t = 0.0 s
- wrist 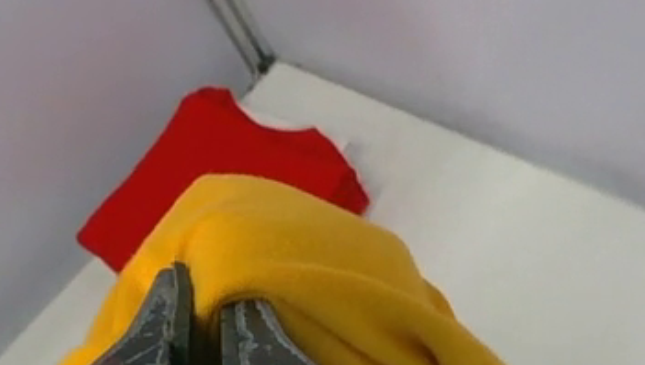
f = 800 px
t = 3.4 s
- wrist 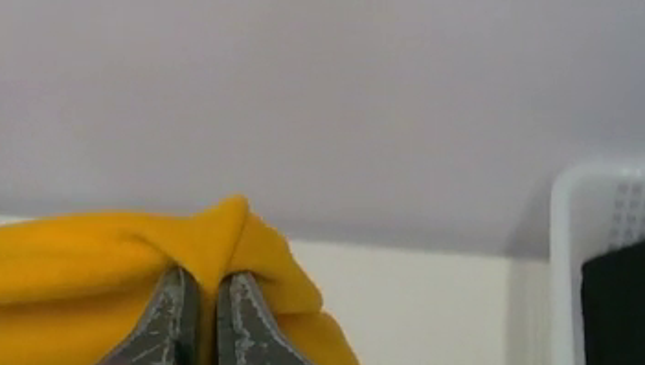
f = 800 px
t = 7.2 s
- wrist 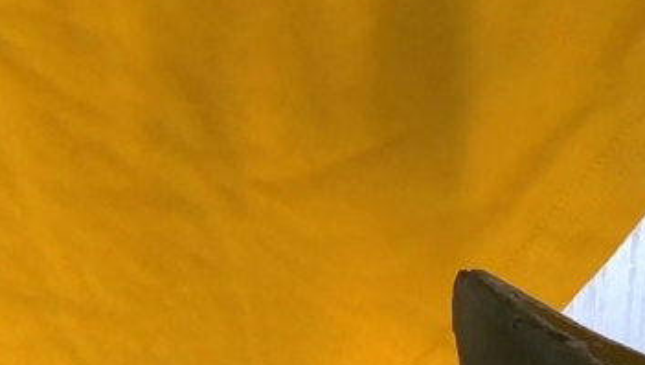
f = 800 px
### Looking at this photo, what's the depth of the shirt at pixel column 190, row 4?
204 mm.

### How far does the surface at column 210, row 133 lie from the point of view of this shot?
I'd estimate 215 mm.

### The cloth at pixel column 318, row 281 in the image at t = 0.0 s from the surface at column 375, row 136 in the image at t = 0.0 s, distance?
Somewhere around 707 mm.

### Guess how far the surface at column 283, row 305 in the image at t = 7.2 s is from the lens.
It's roughly 230 mm from the lens.

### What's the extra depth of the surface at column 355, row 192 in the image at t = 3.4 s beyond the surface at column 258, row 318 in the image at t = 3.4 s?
by 609 mm

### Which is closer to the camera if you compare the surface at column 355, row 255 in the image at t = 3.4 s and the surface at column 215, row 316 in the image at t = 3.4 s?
The surface at column 215, row 316 in the image at t = 3.4 s is nearer the lens.

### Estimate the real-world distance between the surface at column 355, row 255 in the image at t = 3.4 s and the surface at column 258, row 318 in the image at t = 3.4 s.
627 mm

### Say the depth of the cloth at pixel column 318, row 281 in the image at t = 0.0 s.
Roughly 127 mm from the viewpoint.

